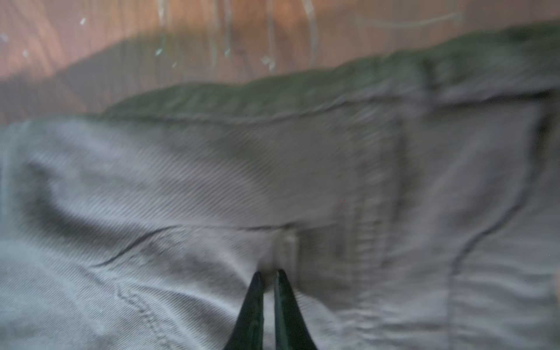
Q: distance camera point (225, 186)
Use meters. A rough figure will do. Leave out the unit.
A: 0.09
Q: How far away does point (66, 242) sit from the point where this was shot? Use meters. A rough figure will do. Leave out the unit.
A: 0.09
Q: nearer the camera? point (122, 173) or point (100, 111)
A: point (122, 173)
